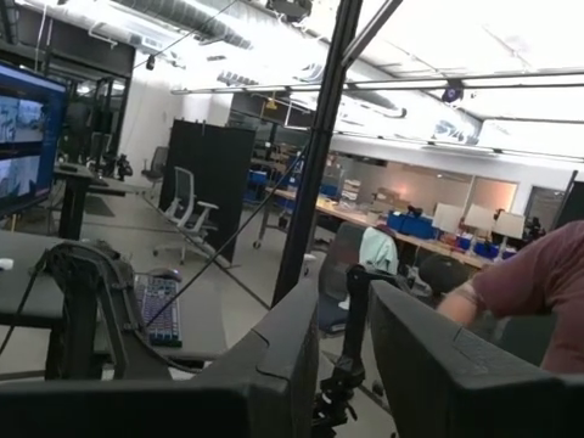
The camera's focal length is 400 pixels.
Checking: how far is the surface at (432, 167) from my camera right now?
541.0 centimetres.

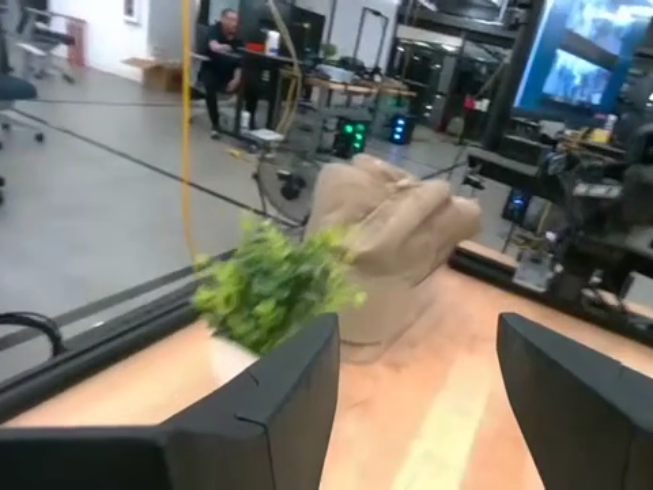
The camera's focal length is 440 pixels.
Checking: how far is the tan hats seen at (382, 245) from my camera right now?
46.9 centimetres.

